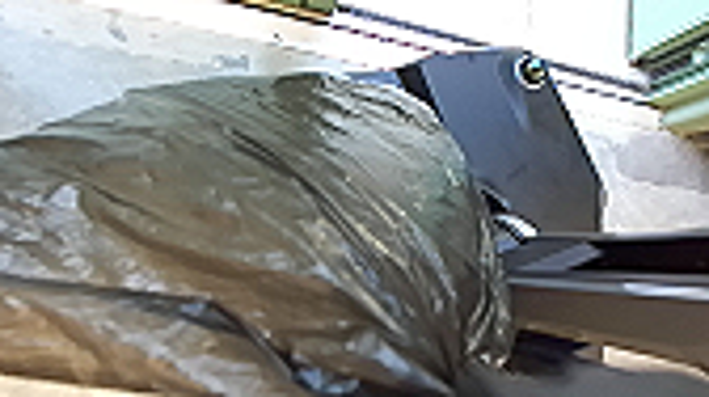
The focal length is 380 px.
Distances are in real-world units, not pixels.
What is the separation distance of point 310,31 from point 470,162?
0.484 m

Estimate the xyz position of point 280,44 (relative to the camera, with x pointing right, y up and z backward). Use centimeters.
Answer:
(-15.2, 31.8, -78.9)

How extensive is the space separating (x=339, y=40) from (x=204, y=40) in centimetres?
27.6

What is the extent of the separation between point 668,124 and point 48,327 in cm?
153.9

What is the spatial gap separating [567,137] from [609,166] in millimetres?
625

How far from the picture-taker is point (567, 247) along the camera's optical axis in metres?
0.290

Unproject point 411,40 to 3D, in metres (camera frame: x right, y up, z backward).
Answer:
(0.133, 0.369, -0.891)

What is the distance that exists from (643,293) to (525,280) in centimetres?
6.8

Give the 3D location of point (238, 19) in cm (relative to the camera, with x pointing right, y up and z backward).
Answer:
(-23.4, 36.2, -77.2)

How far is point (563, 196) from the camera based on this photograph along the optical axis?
0.569 meters

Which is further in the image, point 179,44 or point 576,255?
point 179,44

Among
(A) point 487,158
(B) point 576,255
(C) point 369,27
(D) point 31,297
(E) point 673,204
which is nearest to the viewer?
(D) point 31,297

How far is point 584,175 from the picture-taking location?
592 mm

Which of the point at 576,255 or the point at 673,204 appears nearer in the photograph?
the point at 576,255

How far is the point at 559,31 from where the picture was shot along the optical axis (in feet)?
3.404

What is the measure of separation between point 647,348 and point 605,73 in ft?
3.745

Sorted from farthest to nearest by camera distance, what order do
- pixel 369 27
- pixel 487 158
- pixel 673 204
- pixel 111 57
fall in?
pixel 673 204 → pixel 369 27 → pixel 111 57 → pixel 487 158

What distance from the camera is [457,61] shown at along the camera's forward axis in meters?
0.576

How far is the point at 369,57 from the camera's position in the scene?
0.847 meters

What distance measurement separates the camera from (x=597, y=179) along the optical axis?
60.0 cm

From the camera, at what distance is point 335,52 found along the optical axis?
82.3 centimetres

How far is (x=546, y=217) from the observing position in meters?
0.551

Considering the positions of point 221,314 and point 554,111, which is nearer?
point 221,314
